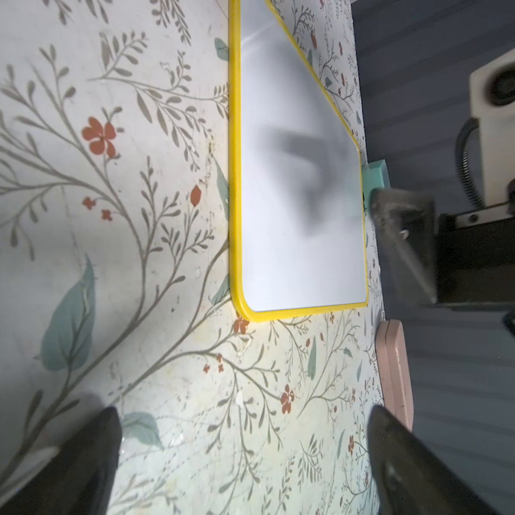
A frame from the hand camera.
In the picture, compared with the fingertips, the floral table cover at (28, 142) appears higher.
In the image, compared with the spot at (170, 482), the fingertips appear higher.
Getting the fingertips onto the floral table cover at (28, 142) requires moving 6.1 cm left, 7.8 cm up and 2.5 cm forward.
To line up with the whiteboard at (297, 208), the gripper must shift right.
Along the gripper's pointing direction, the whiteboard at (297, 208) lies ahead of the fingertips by 16.0 cm.
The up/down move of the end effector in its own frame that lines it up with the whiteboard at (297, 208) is 1.6 cm up.
